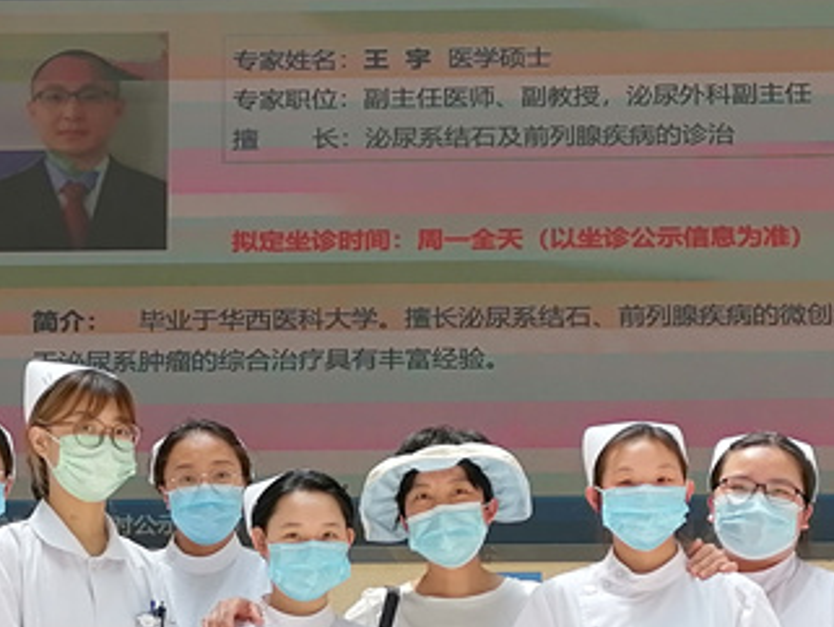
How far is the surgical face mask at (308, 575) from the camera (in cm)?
293.0
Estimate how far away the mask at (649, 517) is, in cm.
270.0
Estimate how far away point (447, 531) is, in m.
2.940
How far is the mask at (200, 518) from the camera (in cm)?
309.0
